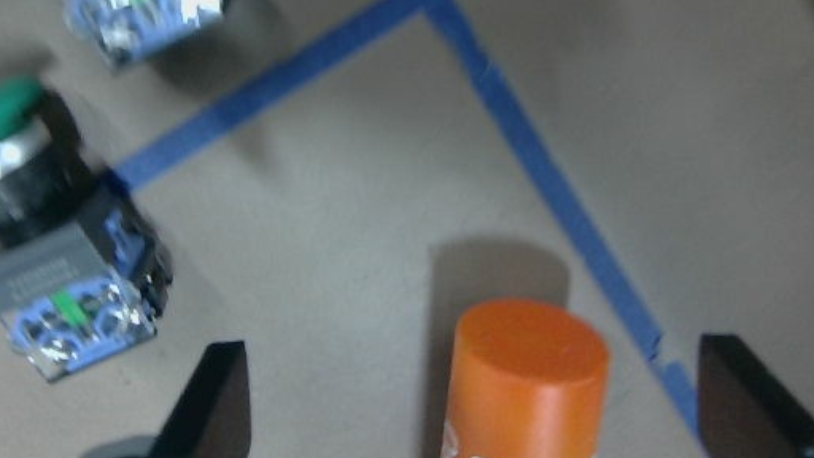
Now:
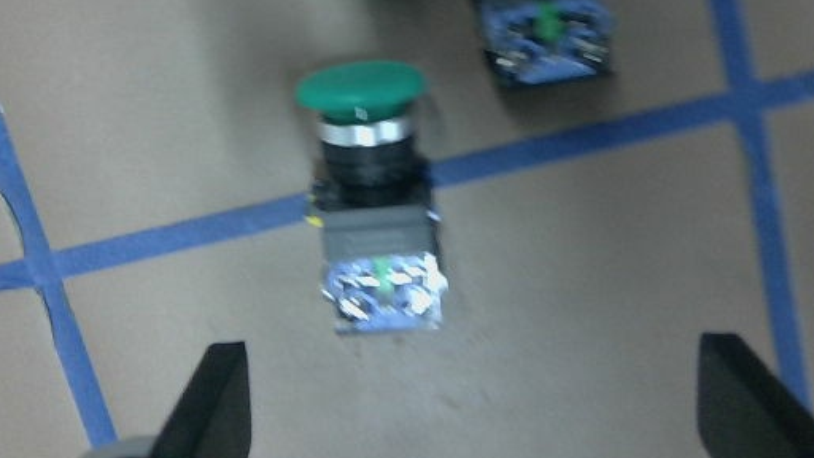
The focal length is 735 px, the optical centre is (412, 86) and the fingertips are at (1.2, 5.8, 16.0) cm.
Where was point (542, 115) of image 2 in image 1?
[213, 74]
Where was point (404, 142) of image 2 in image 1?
[37, 160]
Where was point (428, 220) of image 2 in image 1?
[100, 233]
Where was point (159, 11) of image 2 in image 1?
out of view
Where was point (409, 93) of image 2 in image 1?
[12, 105]
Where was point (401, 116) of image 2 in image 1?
[20, 133]
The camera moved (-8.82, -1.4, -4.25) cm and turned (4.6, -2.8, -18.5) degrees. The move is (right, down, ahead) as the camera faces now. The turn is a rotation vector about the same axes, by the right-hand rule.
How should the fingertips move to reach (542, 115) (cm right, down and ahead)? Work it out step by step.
Match in image 1: (213, 74)
Lens distortion: small
Corrected for the turn = (213, 74) rotated by (-4.6, 2.8, 18.5) degrees = (255, 76)
Parallax in x = 255 - 542 = -287 px
Pixels from centre = 255 - 412 = -157 px
Depth = (focal length * move right - pixels from centre * move ahead) / parallax = (735 * (-8.82) - (-157) * (-4.25)) / (-287) = (-6482.7 - 667.25) / (-287) = -7149.95 / (-287) = 24.9 cm
Right of the camera = (x - centre x) * depth / focal length = (542 - 412) * 24.9 / 735 = 4.4 cm
Down from the camera = (y - centre y) * depth / focal length = (115 - 86) * 24.9 / 735 = 1.0 cm
Offset = (right, down, depth) - fingertips = (4.4, 1.0, 24.9) - (1.2, 5.8, 16.0) = (3.2, -4.8, 8.9) cm
Would the fingertips close on that exact spot? no
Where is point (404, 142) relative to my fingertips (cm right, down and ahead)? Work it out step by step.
Match in image 1: (37, 160)
Lens distortion: small
Corrected for the turn = (37, 160) rotated by (-4.6, 2.8, 18.5) degrees = (66, 101)
Parallax in x = 66 - 404 = -338 px
Pixels from centre = 66 - 412 = -346 px
Depth = (focal length * move right - pixels from centre * move ahead) / parallax = (735 * (-8.82) - (-346) * (-4.25)) / (-338) = (-6482.7 - 1470.5) / (-338) = -7953.2 / (-338) = 23.5 cm
Right of the camera = (x - centre x) * depth / focal length = (404 - 412) * 23.5 / 735 = -0.3 cm
Down from the camera = (y - centre y) * depth / focal length = (142 - 86) * 23.5 / 735 = 1.8 cm
Offset = (right, down, depth) - fingertips = (-0.3, 1.8, 23.5) - (1.2, 5.8, 16.0) = (-1.5, -4.0, 7.5) cm
Would the fingertips close on that exact spot? no
